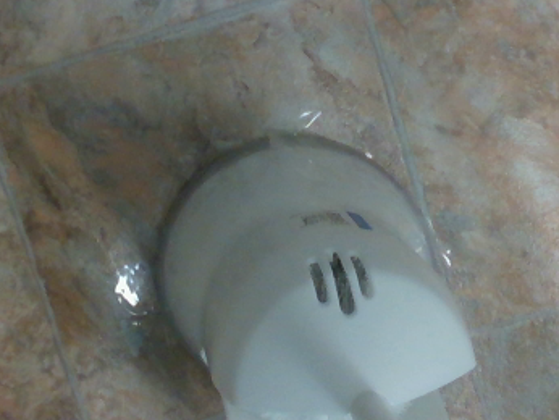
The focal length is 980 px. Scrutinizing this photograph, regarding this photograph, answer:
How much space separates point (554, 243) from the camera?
1.458 ft

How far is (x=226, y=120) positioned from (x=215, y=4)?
49mm

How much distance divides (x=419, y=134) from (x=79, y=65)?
14.8cm

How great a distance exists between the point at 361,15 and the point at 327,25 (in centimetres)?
1.5

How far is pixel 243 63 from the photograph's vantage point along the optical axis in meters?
0.410

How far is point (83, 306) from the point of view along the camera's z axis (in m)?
0.424

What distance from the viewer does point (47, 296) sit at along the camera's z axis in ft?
1.383

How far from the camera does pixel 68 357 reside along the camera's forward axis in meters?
0.429

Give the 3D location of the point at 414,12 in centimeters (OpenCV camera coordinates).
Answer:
(5.8, -8.4, 41.4)

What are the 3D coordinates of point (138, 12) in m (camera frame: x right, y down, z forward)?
(-0.058, -0.082, 0.400)

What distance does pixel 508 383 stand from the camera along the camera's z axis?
1.499ft

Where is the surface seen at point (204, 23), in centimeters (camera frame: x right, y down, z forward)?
(-3.1, -7.8, 40.5)

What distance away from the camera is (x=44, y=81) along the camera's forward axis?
402 mm

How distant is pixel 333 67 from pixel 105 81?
9.6cm

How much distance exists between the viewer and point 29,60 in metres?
0.399

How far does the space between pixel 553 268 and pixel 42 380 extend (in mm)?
231

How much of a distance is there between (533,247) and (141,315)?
0.581 feet

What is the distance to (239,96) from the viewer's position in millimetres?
413
